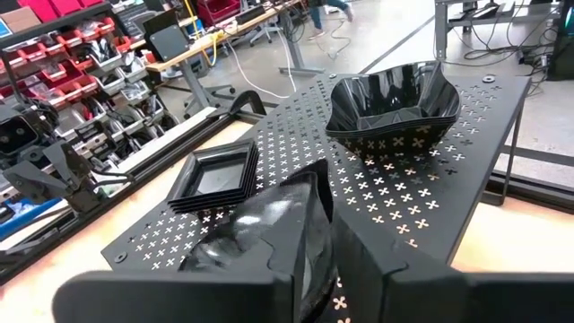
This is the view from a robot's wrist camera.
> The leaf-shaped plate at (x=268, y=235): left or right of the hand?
left
